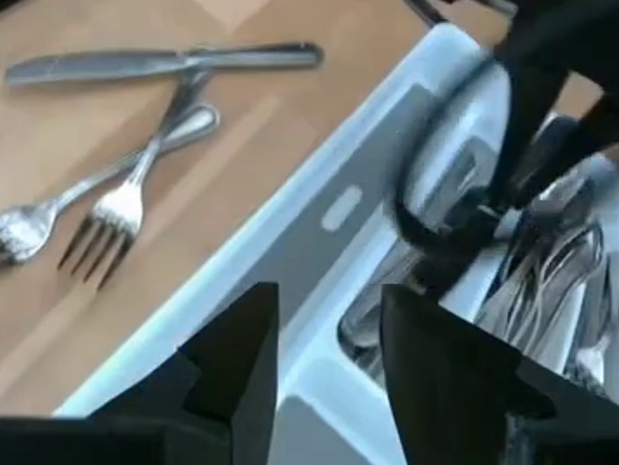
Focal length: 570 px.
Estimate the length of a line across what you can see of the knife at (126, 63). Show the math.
True size ≈ 21.7 cm
Edges: (5, 71), (323, 52)
Apparent size = sqrt((323 - 5)^2 + (71 - 52)^2) = 319 px
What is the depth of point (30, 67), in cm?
32.0
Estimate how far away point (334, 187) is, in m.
0.363
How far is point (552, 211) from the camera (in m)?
0.387
